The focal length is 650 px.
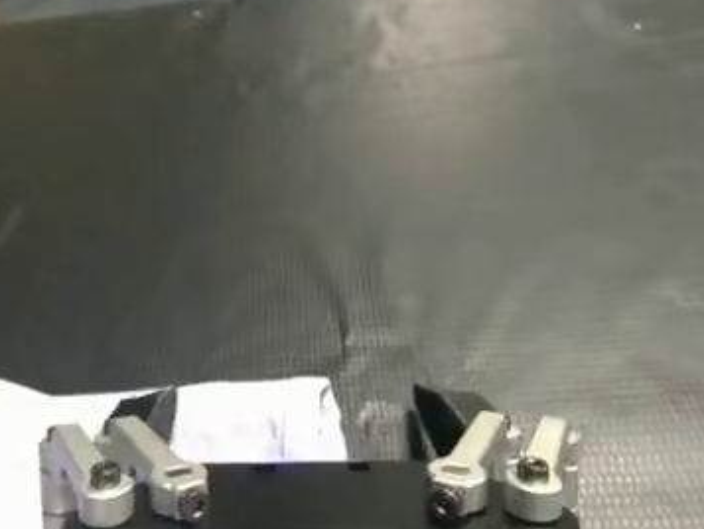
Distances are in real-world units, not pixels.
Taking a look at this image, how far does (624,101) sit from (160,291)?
257 mm

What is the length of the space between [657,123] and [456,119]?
0.097m

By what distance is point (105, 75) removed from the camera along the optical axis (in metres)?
0.414

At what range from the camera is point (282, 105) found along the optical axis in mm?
377

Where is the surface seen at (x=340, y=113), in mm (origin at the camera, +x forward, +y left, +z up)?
(367, 8, 85)

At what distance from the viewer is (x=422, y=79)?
0.383 meters

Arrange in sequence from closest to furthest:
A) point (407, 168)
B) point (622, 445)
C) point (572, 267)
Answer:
1. point (622, 445)
2. point (572, 267)
3. point (407, 168)

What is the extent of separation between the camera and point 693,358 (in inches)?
9.91

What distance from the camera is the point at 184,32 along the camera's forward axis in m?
0.445

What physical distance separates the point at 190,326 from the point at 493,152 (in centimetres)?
17.4

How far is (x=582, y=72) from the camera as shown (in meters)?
0.377

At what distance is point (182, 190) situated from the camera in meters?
0.332

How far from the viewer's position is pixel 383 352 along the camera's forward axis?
0.260 meters

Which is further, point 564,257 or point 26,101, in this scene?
point 26,101

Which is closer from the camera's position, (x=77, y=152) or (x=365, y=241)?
(x=365, y=241)

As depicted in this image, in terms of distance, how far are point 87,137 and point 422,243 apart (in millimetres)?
212

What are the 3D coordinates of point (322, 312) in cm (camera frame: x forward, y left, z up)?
(27.4, 1.3, -2.0)

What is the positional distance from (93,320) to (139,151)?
0.120m

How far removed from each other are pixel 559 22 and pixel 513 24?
27 millimetres

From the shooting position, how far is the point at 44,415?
0.791ft

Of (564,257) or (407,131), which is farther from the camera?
(407,131)

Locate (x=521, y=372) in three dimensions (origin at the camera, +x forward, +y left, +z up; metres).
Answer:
(0.251, -0.062, -0.040)

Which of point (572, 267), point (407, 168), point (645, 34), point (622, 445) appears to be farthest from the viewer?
point (645, 34)
